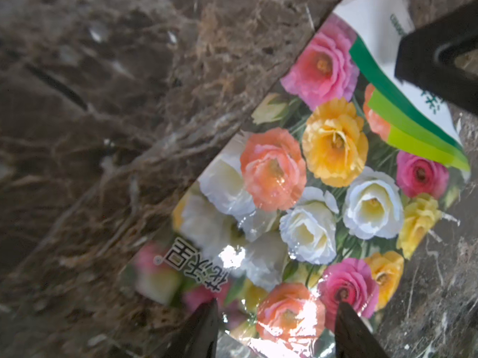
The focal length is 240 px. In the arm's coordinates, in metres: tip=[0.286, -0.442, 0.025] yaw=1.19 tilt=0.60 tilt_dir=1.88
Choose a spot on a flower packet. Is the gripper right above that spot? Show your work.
Flower packet: at (296, 228)
Going straight down, the gripper lands at: (261, 300)
Error right in the picture ≈ 0.016 m
Error up in the picture ≈ 0.028 m
Picture right, in the arm's axes = (cos(yaw), sin(yaw)) = (cos(1.19), sin(1.19)) = (0.372, 0.928)
Picture up, in the arm's axes = (-sin(yaw), cos(yaw)) = (-0.928, 0.372)
Move = error right × picture right + error up × picture up = 0.016 × (0.372, 0.928) + 0.028 × (-0.928, 0.372) = (-0.020, 0.025) m
Target = tip + move = (0.286, -0.442) + (-0.020, 0.025) = (0.266, -0.417) m
Length of the move = √((-0.020)² + 0.025²) = 0.032 m
Lined up (within 0.02 m)? 0.032 ≥ 0.02, so no
